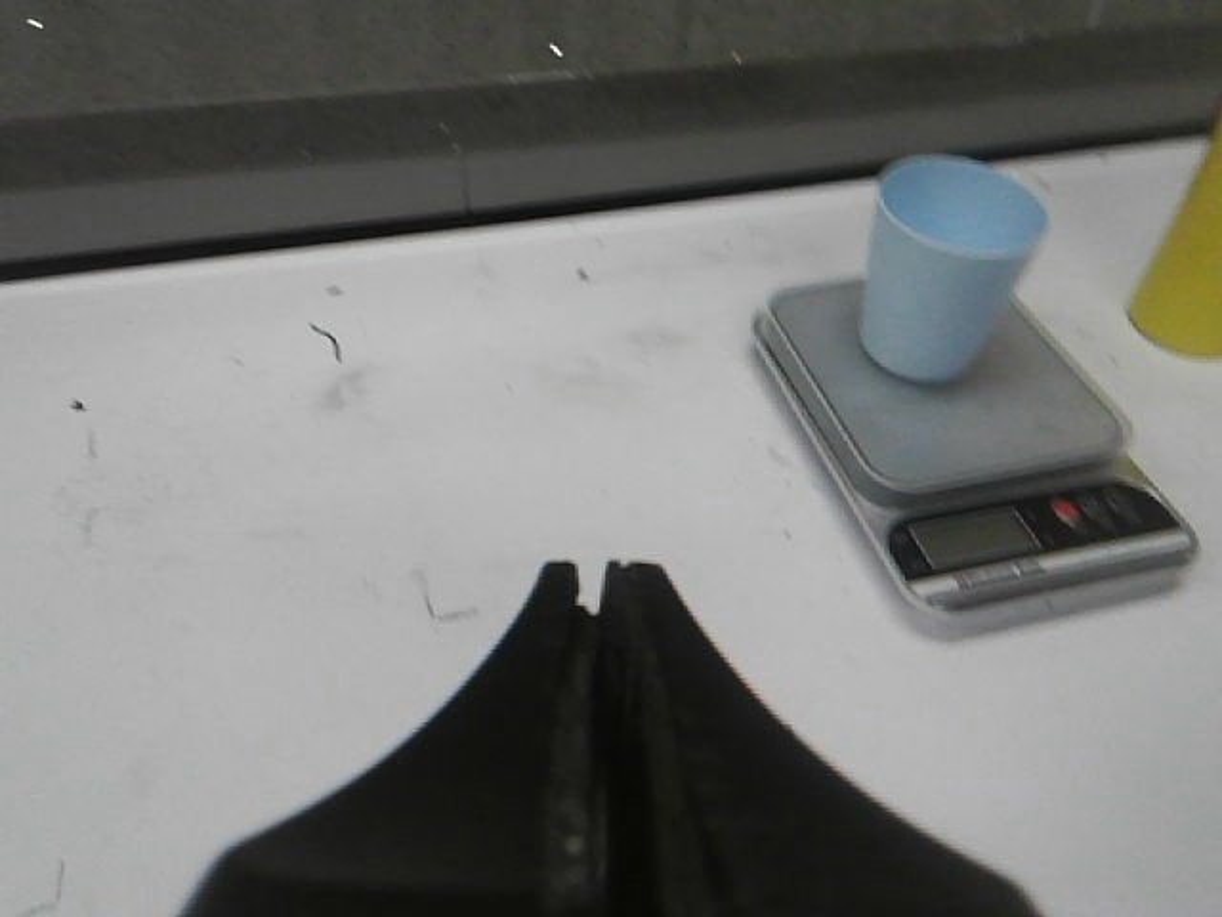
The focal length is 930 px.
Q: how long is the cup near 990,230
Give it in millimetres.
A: roughly 106mm
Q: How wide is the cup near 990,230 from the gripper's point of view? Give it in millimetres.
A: roughly 64mm
